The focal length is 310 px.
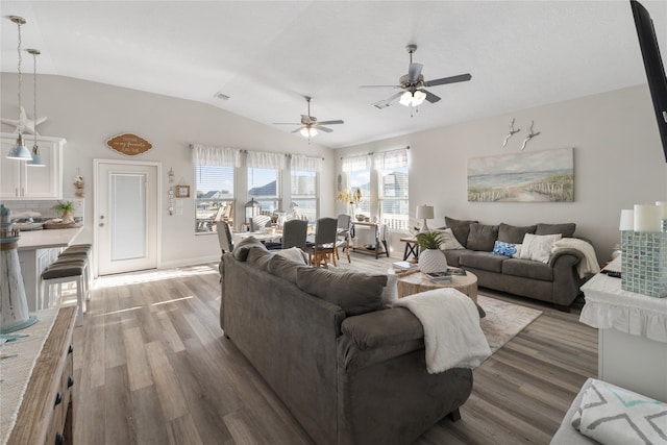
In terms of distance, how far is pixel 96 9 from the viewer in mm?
3158

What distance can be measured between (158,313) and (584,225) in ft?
18.3

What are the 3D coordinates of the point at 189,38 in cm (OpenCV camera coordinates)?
(-172, -219, 366)

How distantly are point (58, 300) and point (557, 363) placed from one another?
5340 millimetres

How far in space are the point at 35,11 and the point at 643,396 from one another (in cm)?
544

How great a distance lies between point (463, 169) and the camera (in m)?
5.54

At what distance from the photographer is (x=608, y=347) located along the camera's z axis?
1.29 m

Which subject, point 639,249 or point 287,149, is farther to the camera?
point 287,149

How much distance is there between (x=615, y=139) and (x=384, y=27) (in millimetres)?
3299

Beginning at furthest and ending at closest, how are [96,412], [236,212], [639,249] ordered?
[236,212], [96,412], [639,249]

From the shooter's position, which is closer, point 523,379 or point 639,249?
point 639,249

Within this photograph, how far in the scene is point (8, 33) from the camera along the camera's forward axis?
3488 mm

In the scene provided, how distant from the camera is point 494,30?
10.2 ft

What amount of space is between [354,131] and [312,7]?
3824mm

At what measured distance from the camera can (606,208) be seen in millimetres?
4043

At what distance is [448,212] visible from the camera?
5.81 m

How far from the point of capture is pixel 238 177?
6.64 m

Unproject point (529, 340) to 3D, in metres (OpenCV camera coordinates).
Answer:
(1.82, 1.09, 2.86)

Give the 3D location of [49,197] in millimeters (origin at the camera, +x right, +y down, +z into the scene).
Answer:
(-4167, -367, 4523)

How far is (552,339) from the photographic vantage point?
2881 mm

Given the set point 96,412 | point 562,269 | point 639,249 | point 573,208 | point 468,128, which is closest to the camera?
point 639,249

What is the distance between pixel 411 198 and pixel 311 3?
4.27 meters

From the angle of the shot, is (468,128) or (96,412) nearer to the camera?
(96,412)
